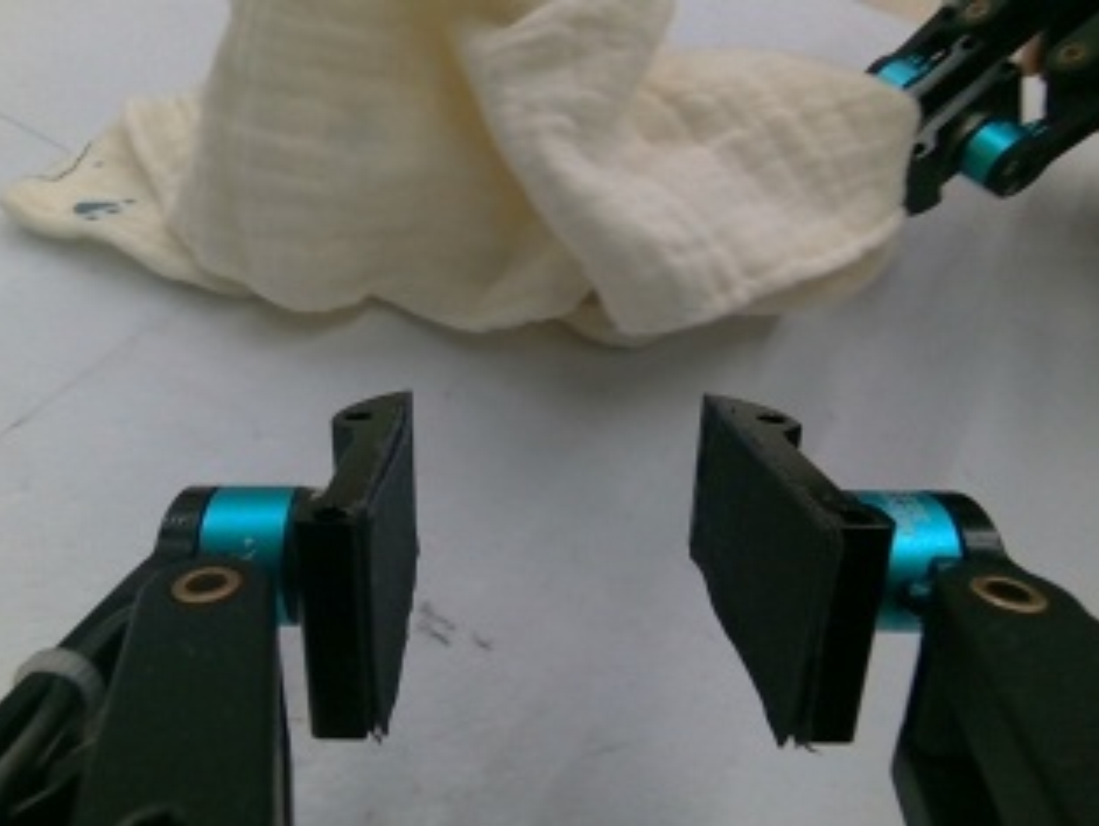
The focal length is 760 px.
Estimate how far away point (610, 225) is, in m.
0.156
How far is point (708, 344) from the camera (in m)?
0.208
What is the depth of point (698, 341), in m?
0.208
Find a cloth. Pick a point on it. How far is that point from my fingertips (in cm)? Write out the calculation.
Where the fingertips would meet: at (548, 470), depth ≈ 11.4 cm
Cloth: at (428, 166), depth ≈ 17.5 cm
Ahead = object depth - fingertip depth = 17.5 - 11.4 = 6.1 cm
Right of the fingertips ≈ -2.2 cm
Down from the fingertips ≈ -6.6 cm
Straight-line distance = √(ahead² + right² + down²) = √(6.1² + (-2.2)² + (-6.6)²) = 9.3 cm
